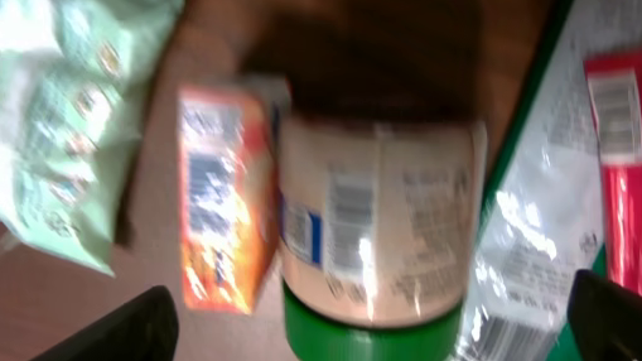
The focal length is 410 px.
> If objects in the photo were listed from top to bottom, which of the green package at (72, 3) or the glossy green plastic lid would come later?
the glossy green plastic lid
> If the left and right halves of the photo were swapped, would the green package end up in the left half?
no
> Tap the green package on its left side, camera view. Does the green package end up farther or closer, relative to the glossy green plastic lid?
closer
